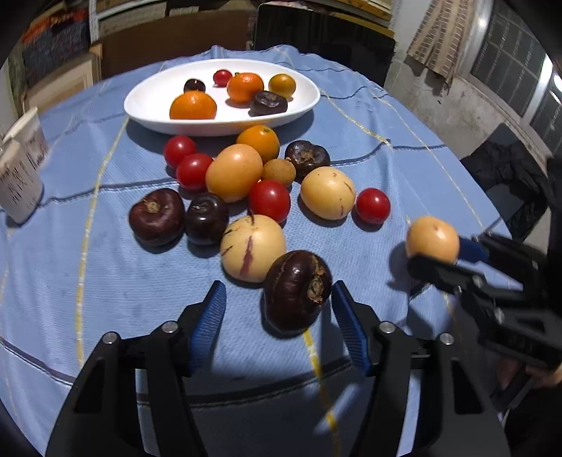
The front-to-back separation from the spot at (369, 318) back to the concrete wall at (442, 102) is 83.0 centimeters.
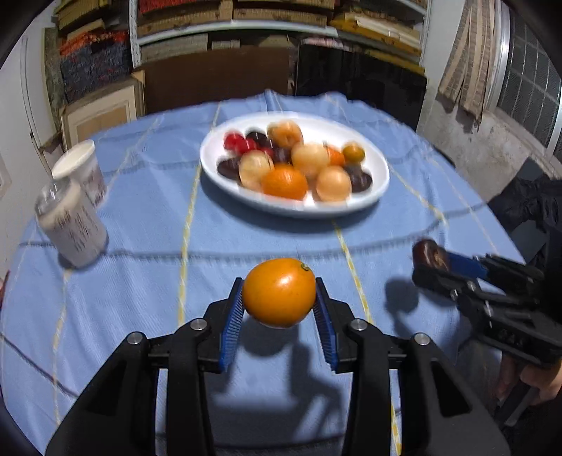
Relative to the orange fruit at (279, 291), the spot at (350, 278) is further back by 9.4 centimeters.
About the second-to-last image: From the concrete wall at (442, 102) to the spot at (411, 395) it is 160.4 centimeters.
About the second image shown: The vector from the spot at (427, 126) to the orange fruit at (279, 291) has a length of 184.5 centimeters.
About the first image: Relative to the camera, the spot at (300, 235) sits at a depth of 15.7 centimeters.
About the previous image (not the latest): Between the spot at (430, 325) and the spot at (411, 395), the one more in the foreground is the spot at (411, 395).
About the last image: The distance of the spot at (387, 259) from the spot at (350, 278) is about 5.3 centimeters.
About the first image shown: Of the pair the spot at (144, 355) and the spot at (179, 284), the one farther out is the spot at (179, 284).
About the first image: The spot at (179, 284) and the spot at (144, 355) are 6.6 centimeters apart.
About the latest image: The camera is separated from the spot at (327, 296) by 10.0 centimeters.
